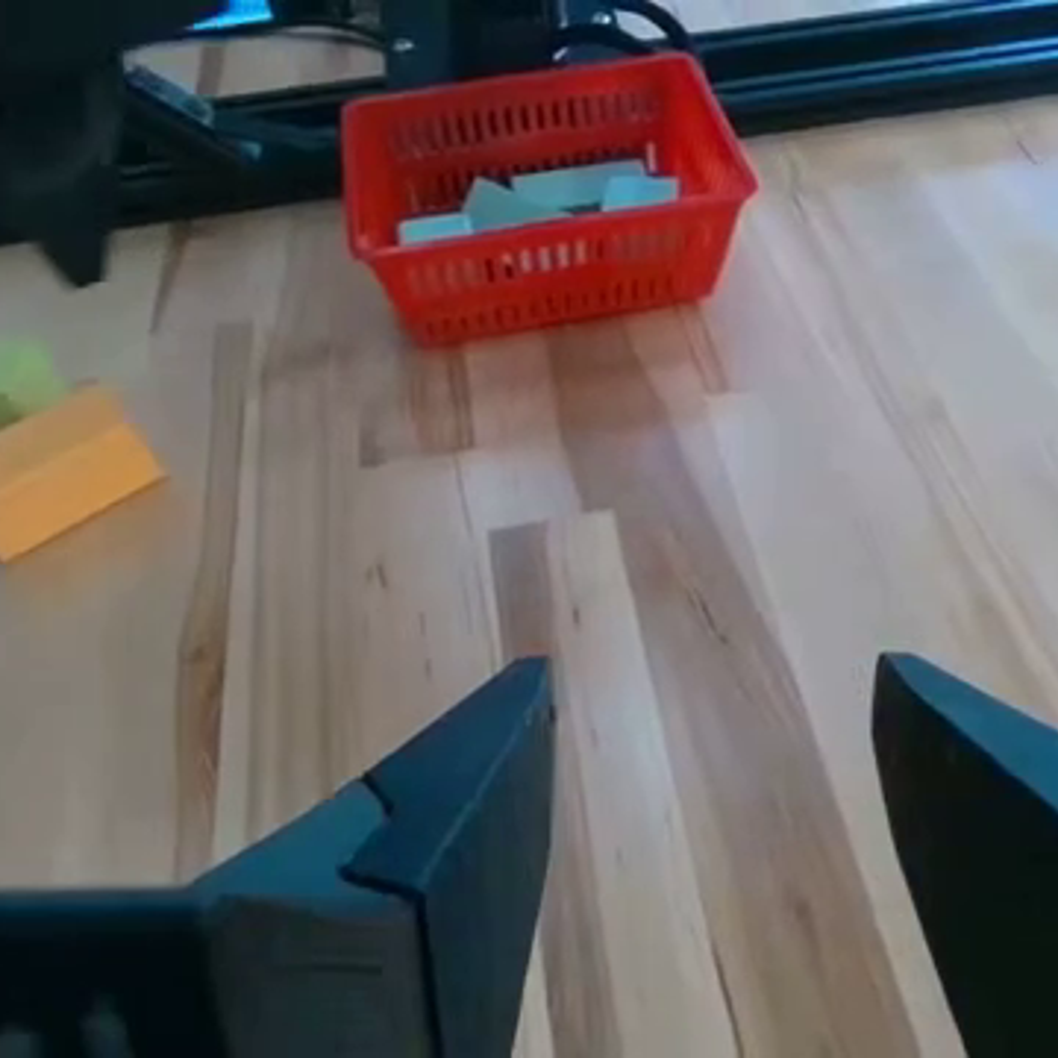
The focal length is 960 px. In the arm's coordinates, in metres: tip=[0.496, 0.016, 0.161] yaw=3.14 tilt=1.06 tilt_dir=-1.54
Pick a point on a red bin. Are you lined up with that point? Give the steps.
Red bin: pixel (545, 192)
Going straight down, the gripper lands at: (717, 1040)
Gap right in the picture ≈ -0.061 m
Gap up in the picture ≈ 0.343 m
Picture right, in the arm's axes = (cos(yaw), sin(yaw)) = (cos(3.14), sin(3.14)) = (-1.000, 0.002)
Picture up, in the arm's axes = (-sin(yaw), cos(yaw)) = (-0.002, -1.000)
Move = gap right × picture right + gap up × picture up = -0.061 × (-1.000, 0.002) + 0.343 × (-0.002, -1.000) = (0.060, -0.343) m
New position = tip + move = (0.496, 0.016) + (0.060, -0.343) = (0.556, -0.327) m
Length of the move = √(0.060² + (-0.343)²) = 0.348 m
Lined up (within 0.02 m)? 0.348 ≥ 0.02, so no
